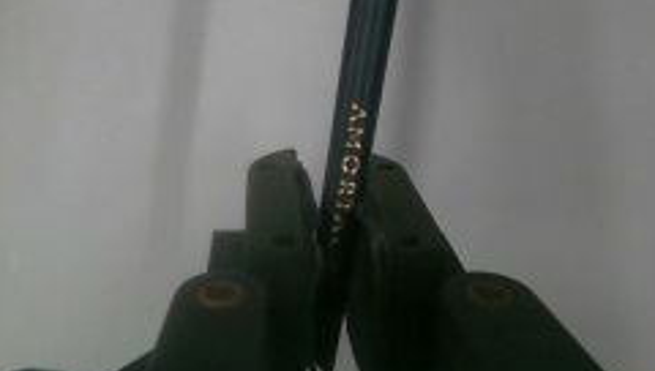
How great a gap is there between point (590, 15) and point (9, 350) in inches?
6.51

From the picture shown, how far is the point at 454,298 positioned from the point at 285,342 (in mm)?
21

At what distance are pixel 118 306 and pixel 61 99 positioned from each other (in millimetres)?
54

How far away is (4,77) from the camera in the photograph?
14.3 centimetres

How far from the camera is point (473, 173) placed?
0.484 ft

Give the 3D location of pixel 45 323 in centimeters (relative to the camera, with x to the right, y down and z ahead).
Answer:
(-6.5, 3.2, 13.1)

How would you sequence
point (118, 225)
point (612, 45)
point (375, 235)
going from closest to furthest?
point (375, 235)
point (118, 225)
point (612, 45)

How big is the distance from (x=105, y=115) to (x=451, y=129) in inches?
3.40

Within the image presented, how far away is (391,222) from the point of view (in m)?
0.083

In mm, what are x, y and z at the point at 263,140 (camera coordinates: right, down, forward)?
(-16, -11, 145)

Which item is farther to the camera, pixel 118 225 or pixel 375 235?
pixel 118 225

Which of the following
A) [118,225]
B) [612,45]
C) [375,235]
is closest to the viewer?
[375,235]

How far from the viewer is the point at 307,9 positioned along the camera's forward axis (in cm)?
15.4

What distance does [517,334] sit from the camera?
6.5 centimetres

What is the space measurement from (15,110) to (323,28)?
81 millimetres

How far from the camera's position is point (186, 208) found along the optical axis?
0.140m

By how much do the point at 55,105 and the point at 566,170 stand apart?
0.127 meters

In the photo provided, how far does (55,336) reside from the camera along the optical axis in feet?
0.428

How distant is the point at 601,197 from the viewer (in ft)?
0.487

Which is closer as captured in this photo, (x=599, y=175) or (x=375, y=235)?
(x=375, y=235)

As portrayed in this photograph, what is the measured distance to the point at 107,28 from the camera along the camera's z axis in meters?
0.149

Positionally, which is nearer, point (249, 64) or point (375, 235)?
point (375, 235)

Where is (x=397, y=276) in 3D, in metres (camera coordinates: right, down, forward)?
(0.008, 0.011, 0.076)
